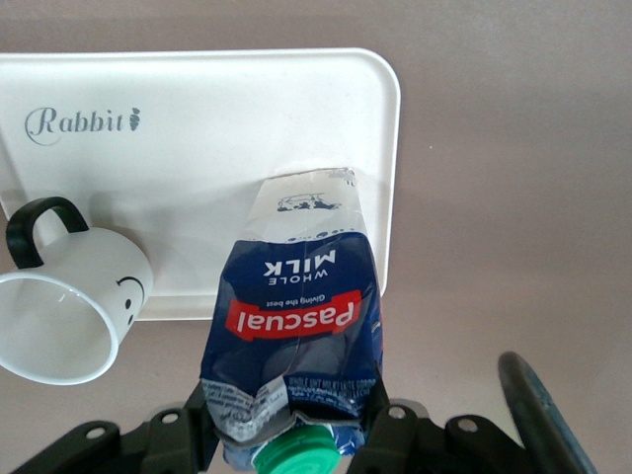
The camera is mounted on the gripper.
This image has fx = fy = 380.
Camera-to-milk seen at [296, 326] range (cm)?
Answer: 14.5 cm or so.
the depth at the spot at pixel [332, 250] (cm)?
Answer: 18.6 cm, roughly.
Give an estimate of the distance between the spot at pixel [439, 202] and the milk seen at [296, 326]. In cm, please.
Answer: That's roughly 21.4 cm.
